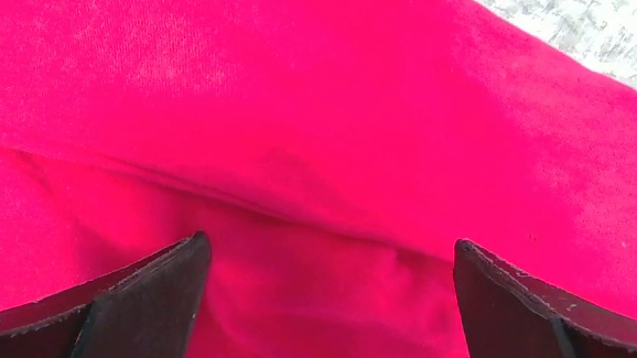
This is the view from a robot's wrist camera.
(1) How far forward must the end effector still travel before its fingertips draw level with the red cloth at <277, 90>? Answer in centimetres. Reply in plain English.
Solution: About 4.6 cm, forward only.
(2) Looking at the image, does the red cloth at <277, 90> sit to the right of the end effector?
Solution: no
